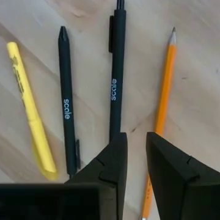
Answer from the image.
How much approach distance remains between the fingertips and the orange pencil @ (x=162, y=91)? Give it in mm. 68 mm.
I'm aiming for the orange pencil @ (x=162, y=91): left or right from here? Right.
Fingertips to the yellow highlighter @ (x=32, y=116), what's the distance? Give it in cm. 12.7 cm.
